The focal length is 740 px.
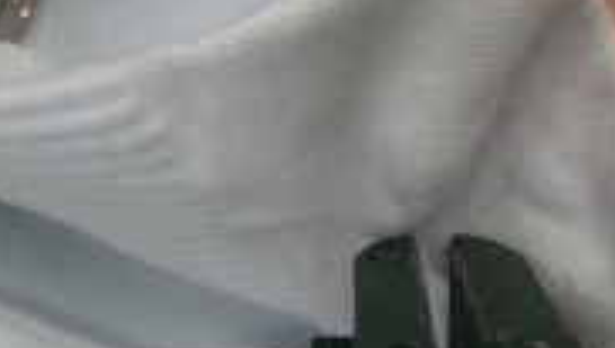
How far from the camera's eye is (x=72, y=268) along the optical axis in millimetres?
162

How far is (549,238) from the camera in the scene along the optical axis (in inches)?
4.13

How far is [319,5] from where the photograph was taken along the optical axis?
0.084 meters

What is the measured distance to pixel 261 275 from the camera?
0.380 feet

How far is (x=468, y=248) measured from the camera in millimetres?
104

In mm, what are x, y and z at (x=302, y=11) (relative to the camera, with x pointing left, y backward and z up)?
(0, -84, 18)

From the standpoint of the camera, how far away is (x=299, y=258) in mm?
111

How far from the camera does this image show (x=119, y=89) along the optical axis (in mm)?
83

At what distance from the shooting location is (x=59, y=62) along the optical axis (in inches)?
7.47

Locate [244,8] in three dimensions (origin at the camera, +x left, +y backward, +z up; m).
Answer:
(0.014, -0.178, 0.038)

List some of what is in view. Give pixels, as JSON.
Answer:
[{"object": "raised sock", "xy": [336, 160]}]

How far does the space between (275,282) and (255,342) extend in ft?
0.060

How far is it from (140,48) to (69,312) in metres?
0.065
